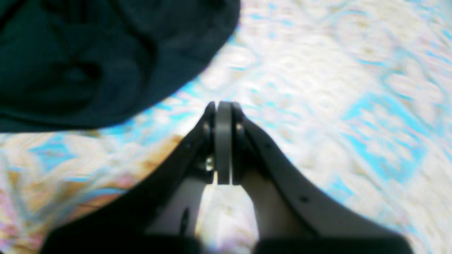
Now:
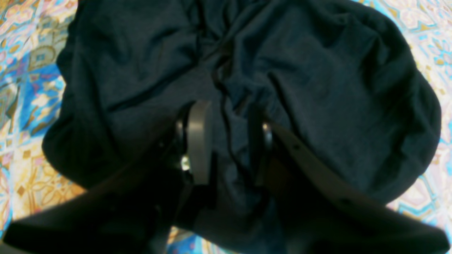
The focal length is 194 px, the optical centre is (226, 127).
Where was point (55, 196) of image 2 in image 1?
out of view
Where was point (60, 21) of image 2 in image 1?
out of view
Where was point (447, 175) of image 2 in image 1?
[271, 43]
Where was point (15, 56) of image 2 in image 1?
out of view
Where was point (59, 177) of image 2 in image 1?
out of view
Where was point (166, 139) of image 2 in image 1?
on the gripper
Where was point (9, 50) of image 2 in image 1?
out of view
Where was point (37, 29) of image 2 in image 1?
out of view
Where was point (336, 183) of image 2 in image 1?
on the gripper
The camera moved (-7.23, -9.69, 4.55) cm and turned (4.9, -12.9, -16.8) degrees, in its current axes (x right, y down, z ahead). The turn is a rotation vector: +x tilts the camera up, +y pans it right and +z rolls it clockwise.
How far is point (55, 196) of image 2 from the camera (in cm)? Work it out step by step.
Match in image 1: out of view, so can't triangulate
Estimated depth ≈ 15.4 cm
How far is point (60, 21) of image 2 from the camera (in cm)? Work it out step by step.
Match in image 1: out of view, so can't triangulate
Estimated depth ≈ 22.8 cm
